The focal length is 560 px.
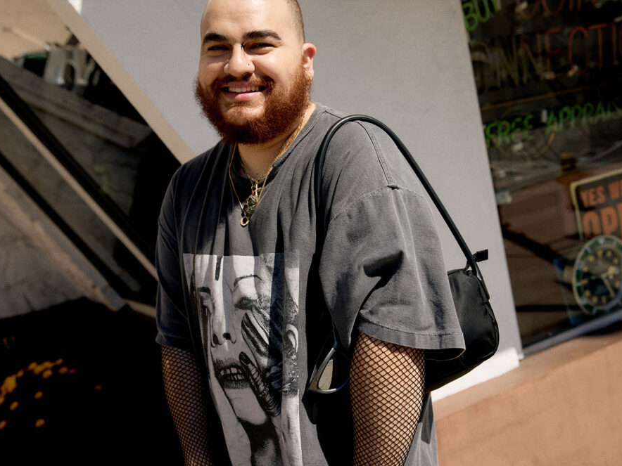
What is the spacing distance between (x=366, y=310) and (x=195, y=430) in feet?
2.35

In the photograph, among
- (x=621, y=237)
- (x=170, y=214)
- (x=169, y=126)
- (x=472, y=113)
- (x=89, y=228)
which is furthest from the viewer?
(x=89, y=228)

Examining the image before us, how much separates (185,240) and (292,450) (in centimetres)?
57

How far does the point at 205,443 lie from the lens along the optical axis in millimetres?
1514

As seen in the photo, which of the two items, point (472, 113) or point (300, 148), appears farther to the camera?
point (472, 113)

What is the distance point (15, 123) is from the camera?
165 inches

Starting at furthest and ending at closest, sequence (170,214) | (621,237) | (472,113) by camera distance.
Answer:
1. (621,237)
2. (472,113)
3. (170,214)

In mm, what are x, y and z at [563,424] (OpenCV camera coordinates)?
(1113, 842, 2494)

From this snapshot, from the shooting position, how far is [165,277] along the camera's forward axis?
1525mm

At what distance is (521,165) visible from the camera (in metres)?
2.89

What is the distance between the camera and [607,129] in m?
3.24

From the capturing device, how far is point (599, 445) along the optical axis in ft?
8.53

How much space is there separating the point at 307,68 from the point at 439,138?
113 cm

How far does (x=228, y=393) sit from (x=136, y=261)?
301 centimetres

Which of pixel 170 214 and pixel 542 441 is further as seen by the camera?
pixel 542 441

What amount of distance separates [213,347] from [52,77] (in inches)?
118

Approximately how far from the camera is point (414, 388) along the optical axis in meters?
1.16

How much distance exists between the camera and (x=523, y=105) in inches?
114

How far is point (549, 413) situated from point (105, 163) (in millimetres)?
2938

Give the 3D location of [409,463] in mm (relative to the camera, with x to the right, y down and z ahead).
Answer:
(221, 517, 1261)

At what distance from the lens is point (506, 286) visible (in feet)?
8.22

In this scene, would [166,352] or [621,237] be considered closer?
[166,352]

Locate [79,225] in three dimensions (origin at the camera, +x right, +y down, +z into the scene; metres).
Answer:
(-1.94, -0.06, 4.65)
